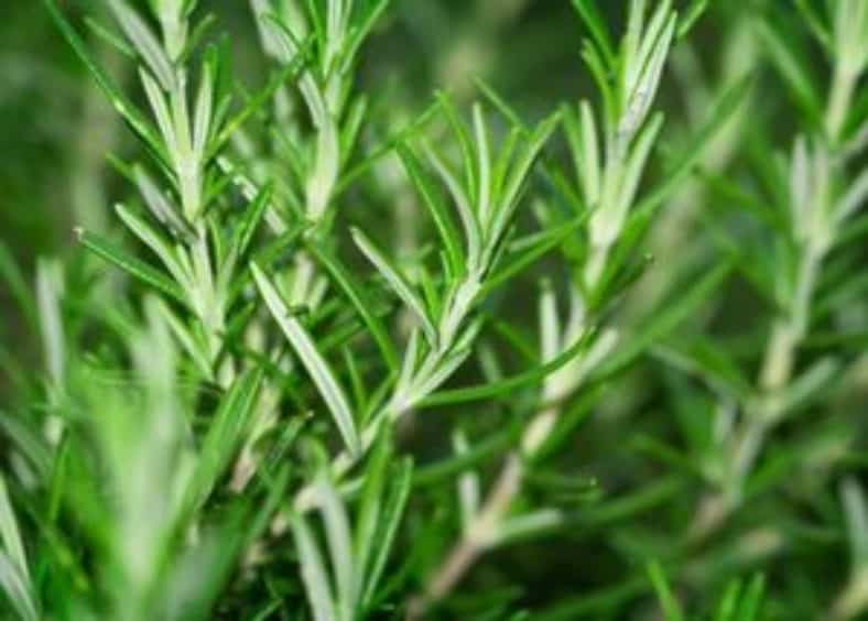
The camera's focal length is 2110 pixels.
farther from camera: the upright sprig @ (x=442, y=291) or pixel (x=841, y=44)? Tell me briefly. Probably pixel (x=841, y=44).
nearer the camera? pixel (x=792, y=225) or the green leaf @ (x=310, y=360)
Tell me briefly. Looks like the green leaf @ (x=310, y=360).
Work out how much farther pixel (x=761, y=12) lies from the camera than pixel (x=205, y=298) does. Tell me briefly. By about 3.0 inches.
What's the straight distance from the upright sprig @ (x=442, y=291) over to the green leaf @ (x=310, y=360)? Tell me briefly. Straight line: 1.1 inches.
